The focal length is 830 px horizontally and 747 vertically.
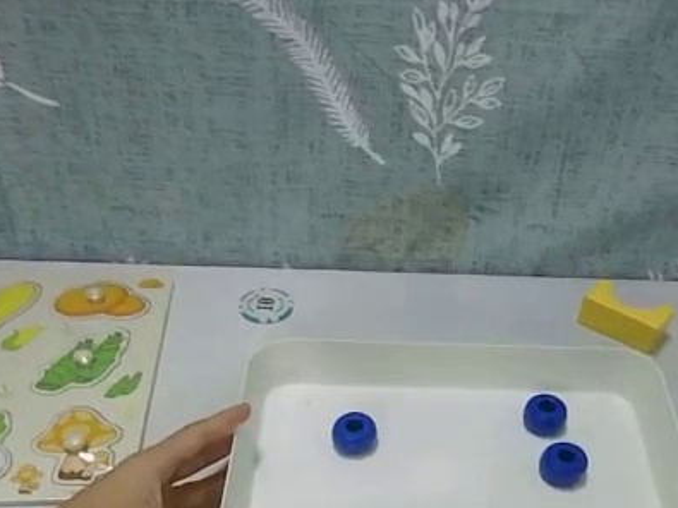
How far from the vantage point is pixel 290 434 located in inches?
20.56

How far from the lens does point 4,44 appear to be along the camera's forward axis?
590 mm

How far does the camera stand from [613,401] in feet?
1.77

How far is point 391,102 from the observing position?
1.967 feet

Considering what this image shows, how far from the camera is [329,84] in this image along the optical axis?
59.6cm

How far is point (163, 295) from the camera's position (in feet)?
2.09

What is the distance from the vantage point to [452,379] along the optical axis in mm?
549
